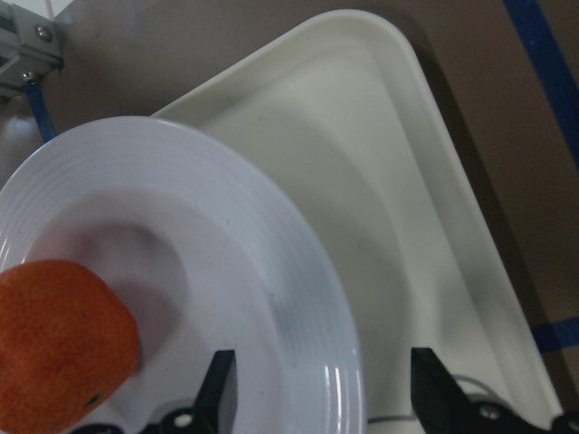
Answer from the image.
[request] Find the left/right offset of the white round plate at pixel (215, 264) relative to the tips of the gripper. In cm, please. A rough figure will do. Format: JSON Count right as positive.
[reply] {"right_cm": -5}
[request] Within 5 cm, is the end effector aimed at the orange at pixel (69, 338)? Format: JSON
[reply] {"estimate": false}
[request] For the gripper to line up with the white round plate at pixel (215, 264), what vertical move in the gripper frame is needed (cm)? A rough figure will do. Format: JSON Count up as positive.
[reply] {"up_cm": 3}
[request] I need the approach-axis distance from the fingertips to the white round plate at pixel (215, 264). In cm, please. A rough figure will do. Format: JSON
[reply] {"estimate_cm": 4}
